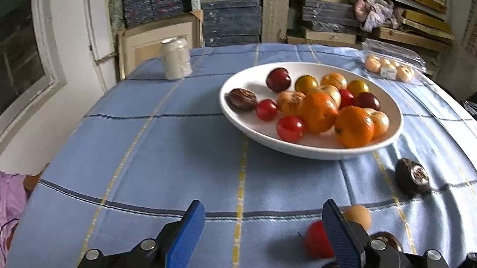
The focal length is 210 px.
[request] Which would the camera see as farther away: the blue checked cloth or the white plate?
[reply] The white plate, it's more distant.
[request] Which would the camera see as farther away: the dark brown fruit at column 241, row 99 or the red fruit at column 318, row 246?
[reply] The dark brown fruit, it's more distant.
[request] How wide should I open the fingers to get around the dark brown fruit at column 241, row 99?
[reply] I'd put it at 4.0 centimeters.
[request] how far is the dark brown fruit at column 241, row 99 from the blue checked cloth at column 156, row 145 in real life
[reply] I'd say 12.7 centimeters.
